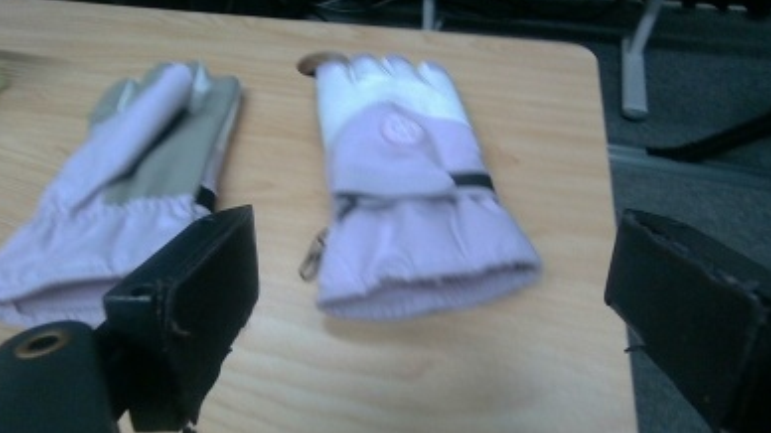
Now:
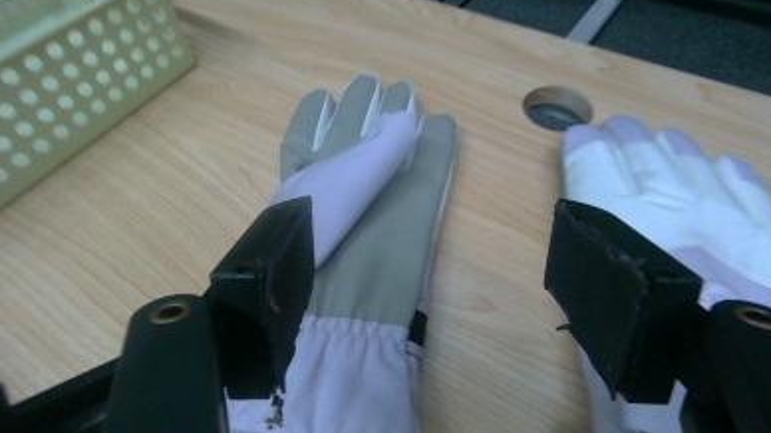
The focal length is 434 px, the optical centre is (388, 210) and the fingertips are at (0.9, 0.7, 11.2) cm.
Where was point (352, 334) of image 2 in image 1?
[147, 207]
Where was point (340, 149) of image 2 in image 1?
[133, 102]
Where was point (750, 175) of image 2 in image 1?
[437, 68]
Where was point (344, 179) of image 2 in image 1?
[134, 118]
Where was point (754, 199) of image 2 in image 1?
[434, 77]
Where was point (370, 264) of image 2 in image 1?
[163, 168]
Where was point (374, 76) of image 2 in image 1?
[171, 62]
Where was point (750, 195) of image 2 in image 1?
[434, 76]
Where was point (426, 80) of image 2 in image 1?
[221, 64]
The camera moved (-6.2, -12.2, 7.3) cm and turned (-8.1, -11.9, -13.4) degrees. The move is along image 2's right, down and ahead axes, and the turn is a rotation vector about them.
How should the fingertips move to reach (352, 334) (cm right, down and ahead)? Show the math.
Match in image 1: (147, 207)
Lens distortion: small
Corrected for the turn = (147, 207) rotated by (8.1, 11.9, 13.4) degrees = (264, 106)
Disparity in y = 106 - 334 = -228 px
Pixels from centre = 106 - 210 = -104 px
Depth = (focal length * move down - pixels from centre * move ahead) / disparity = (434 * (-12.2) - (-104) * 7.3) / (-228) = (-5294.8 - (-759.2)) / (-228) = -4535.6 / (-228) = 19.9 cm
Right of the camera = (x - centre x) * depth / focal length = (352 - 388) * 19.9 / 434 = -1.7 cm
Down from the camera = (y - centre y) * depth / focal length = (334 - 210) * 19.9 / 434 = 5.7 cm
Offset = (right, down, depth) - fingertips = (-1.7, 5.7, 19.9) - (0.9, 0.7, 11.2) = (-2.6, 5.0, 8.7) cm
Is that point where the fingertips would close? no
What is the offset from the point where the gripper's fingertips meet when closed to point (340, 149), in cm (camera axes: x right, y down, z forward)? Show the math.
Match in image 1: (133, 102)
Lens distortion: small
Corrected for the turn = (133, 102) rotated by (8.1, 11.9, 13.4) degrees = (269, 2)
Disparity in y = 2 - 149 = -147 px
Pixels from centre = 2 - 210 = -208 px
Depth = (focal length * move down - pixels from centre * move ahead) / disparity = (434 * (-12.2) - (-208) * 7.3) / (-147) = (-5294.8 - (-1518.4)) / (-147) = -3776.4 / (-147) = 25.7 cm
Right of the camera = (x - centre x) * depth / focal length = (340 - 388) * 25.7 / 434 = -2.8 cm
Down from the camera = (y - centre y) * depth / focal length = (149 - 210) * 25.7 / 434 = -3.6 cm
Offset = (right, down, depth) - fingertips = (-2.8, -3.6, 25.7) - (0.9, 0.7, 11.2) = (-3.7, -4.3, 14.5) cm
Is that point where the fingertips would close? no
